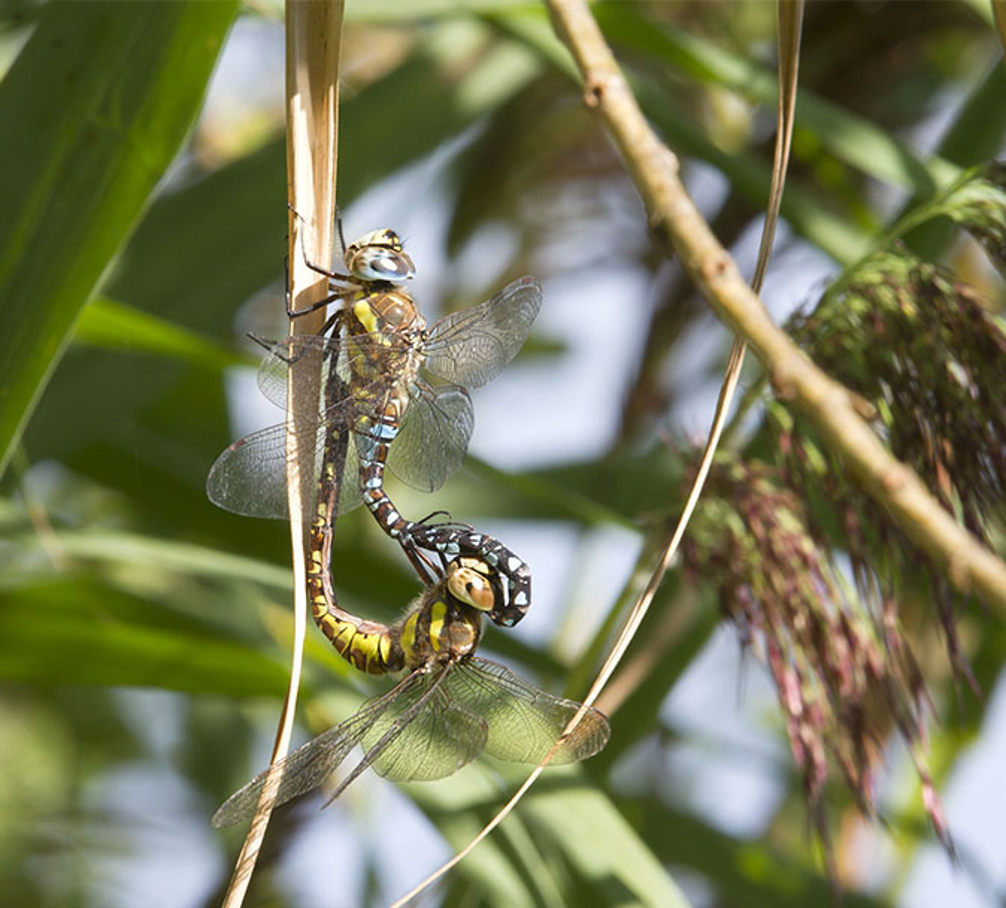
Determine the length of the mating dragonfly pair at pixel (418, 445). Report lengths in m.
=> 0.064 m.
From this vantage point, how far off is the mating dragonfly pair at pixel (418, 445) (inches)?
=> 8.7 in.
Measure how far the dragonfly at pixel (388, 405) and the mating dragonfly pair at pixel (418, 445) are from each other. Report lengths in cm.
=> 0.9 cm.
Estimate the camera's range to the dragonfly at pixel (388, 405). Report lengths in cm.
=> 21.5 cm.
